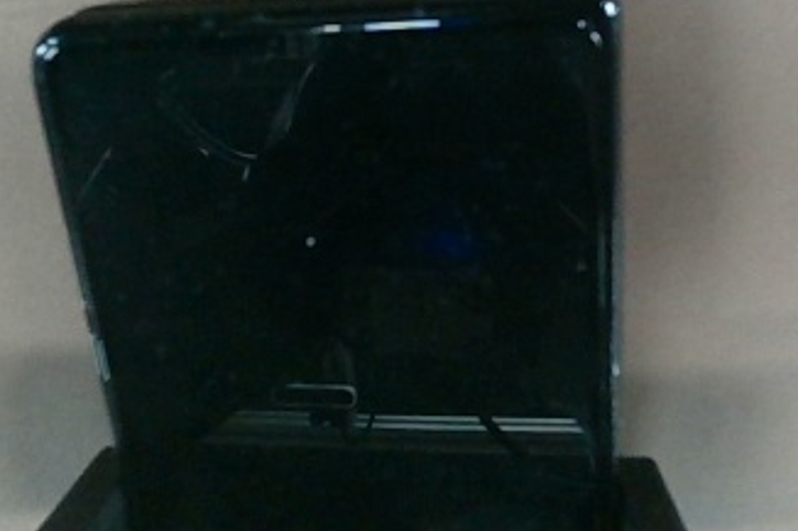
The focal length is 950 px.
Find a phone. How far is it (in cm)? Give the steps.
Location: (341, 196)
Opposite edges: (99, 353), (615, 353)
Size in pixels = 615 − 99 = 516 px
True size ≈ 6.9 cm
Distance = focal length × true size / size in pixels = 950 × 6.9 / 516 = 12.7 cm
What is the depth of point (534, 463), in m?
0.129
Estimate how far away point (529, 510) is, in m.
0.131
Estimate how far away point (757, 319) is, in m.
0.143
